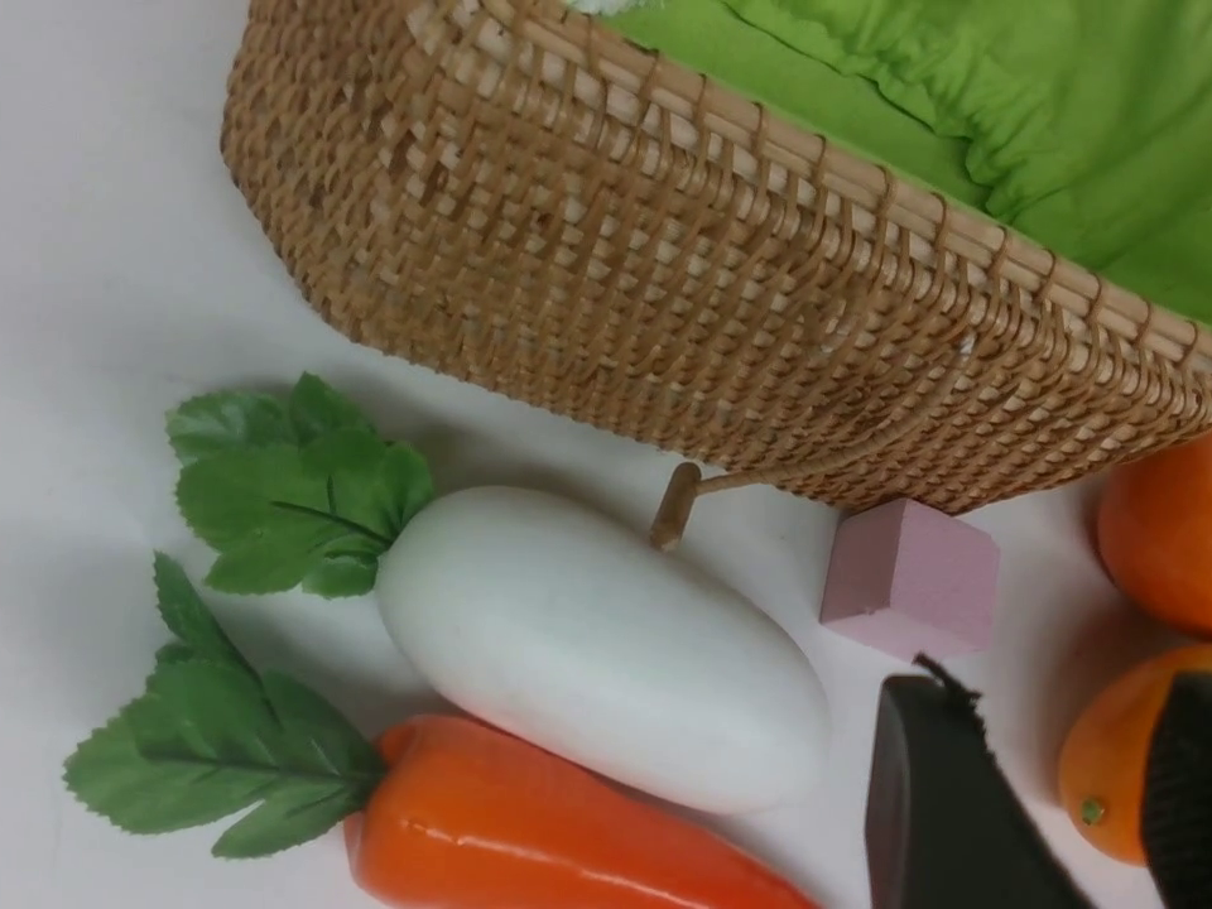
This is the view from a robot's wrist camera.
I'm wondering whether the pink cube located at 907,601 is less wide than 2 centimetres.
No
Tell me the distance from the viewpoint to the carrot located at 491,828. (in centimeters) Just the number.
25.2
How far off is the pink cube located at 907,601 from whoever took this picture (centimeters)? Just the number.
32.6
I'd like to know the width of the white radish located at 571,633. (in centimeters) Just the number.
5.4
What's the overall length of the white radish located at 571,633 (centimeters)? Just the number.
12.3
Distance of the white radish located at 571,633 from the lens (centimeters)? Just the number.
26.2
